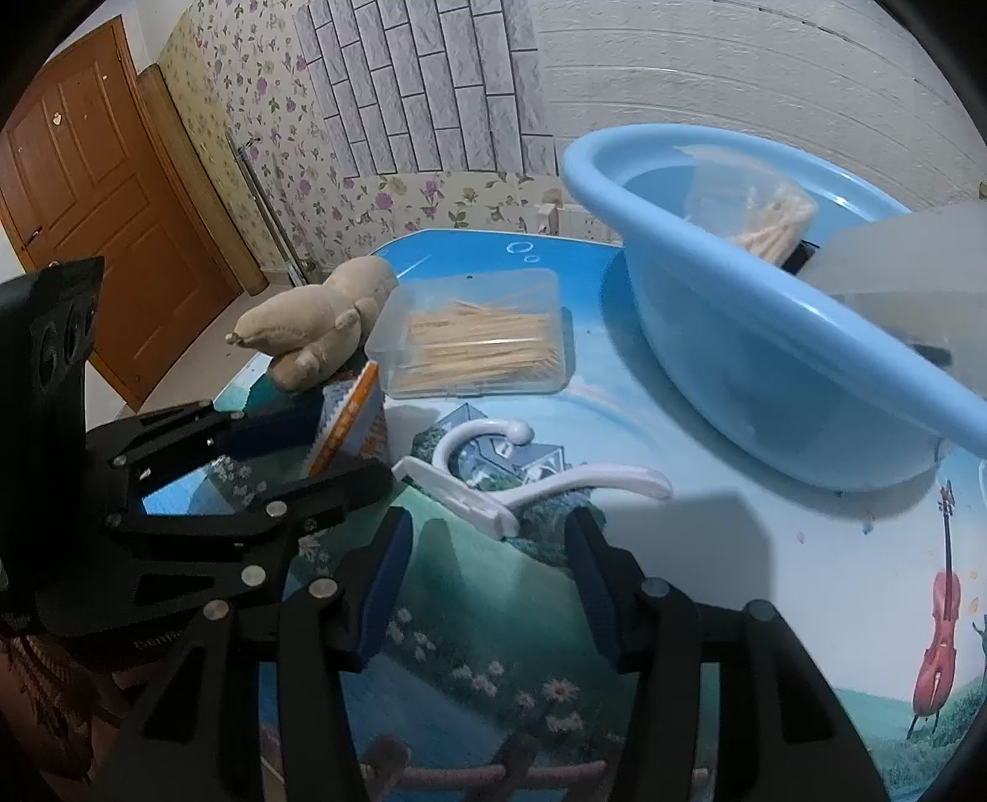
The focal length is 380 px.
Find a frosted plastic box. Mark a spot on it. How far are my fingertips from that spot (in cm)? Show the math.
Where the fingertips would meet: at (492, 520), depth ~ 12.9 cm
Frosted plastic box: at (485, 332), depth ~ 18.2 cm
Forward = object depth - fingertip depth = 18.2 - 12.9 = 5.3 cm
Right of the fingertips ~ -0.3 cm
Down from the fingertips ~ -7.7 cm
Distance = sqrt(forward**2 + right**2 + down**2) = sqrt(5.3**2 + (-0.3)**2 + (-7.7)**2) = 9.4 cm
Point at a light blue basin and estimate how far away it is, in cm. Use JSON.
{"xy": [807, 385], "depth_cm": 7.3}
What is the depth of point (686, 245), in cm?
6.5
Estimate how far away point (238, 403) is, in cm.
21.3
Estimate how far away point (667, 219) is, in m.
0.07
